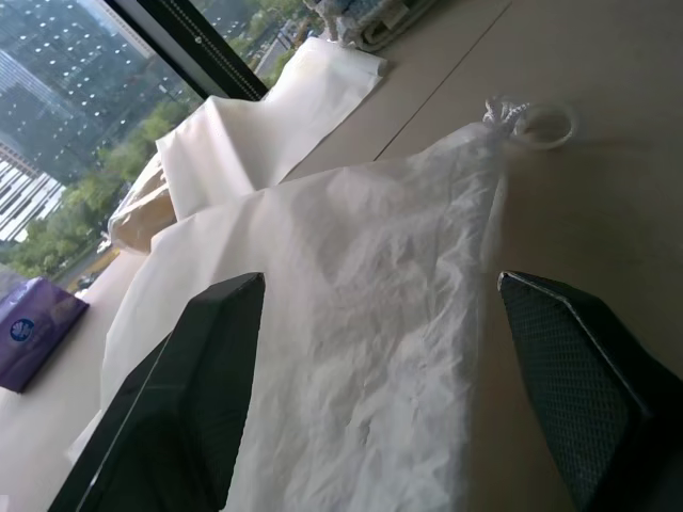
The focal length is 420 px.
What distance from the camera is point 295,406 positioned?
13.3 cm

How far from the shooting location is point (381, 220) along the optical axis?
16.7 cm

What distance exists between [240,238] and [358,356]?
123 mm

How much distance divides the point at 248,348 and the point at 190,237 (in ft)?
0.66

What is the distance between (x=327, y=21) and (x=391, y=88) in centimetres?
11.9

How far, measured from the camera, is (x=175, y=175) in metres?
0.38

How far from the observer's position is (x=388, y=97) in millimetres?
307

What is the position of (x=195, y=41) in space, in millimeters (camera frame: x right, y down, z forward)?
(-216, -320, 611)

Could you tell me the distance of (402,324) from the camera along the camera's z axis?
4.93 inches

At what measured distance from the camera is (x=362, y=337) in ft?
0.44

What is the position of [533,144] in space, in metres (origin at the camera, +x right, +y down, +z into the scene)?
(0.079, -0.048, 0.174)

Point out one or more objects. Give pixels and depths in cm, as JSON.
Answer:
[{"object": "bag", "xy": [364, 353], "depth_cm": 12.9}]

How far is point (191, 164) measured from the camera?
0.38 meters

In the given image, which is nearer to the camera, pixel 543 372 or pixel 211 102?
pixel 543 372

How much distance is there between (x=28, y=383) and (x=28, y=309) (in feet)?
0.23

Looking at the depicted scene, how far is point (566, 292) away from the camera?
77mm

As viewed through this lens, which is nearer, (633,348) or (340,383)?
(633,348)

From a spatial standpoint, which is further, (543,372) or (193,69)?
(193,69)
